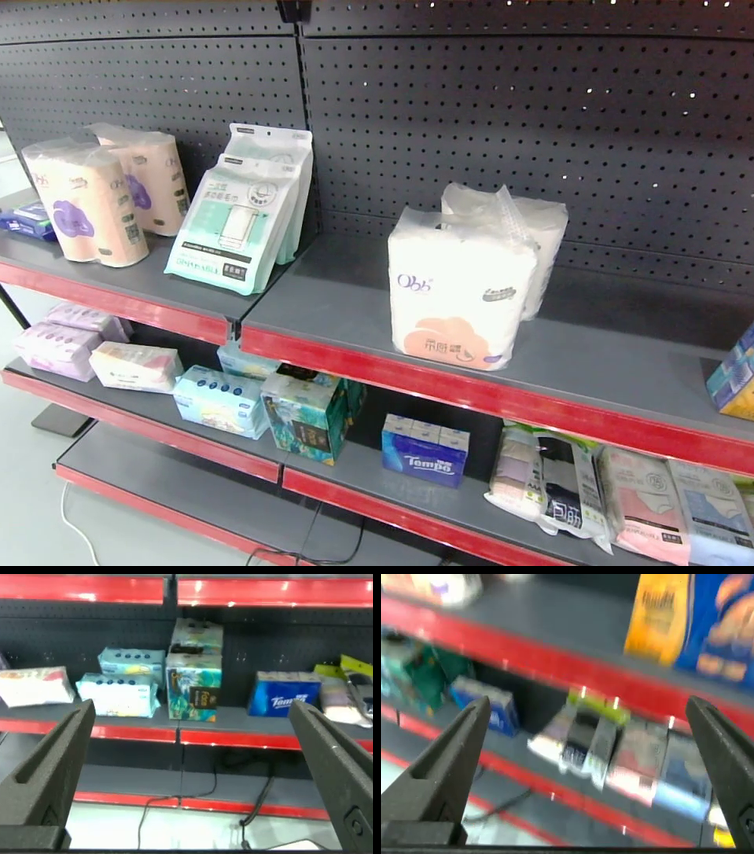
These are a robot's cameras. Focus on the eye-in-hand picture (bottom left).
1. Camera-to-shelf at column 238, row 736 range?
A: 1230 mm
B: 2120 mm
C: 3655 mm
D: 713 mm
D
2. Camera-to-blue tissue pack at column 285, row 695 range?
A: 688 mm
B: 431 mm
A
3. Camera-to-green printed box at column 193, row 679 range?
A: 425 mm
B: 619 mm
B
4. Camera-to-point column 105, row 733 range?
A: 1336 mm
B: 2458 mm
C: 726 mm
C
